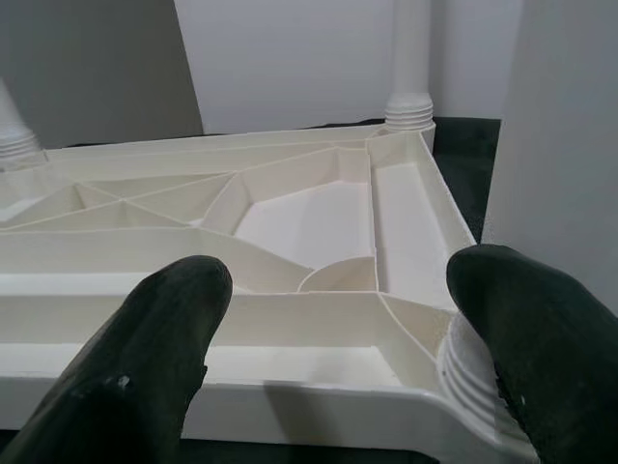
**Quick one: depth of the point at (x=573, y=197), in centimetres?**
The depth is 8.1 cm.

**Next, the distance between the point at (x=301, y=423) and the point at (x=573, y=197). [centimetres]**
Approximately 10.4 cm.

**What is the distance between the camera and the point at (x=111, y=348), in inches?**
It's about 2.4 in away.

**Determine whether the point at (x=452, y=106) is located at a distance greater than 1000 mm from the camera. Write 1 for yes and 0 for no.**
0

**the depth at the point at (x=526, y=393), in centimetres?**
About 7.0 cm from the camera.

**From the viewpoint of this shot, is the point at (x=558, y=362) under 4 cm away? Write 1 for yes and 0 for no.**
0

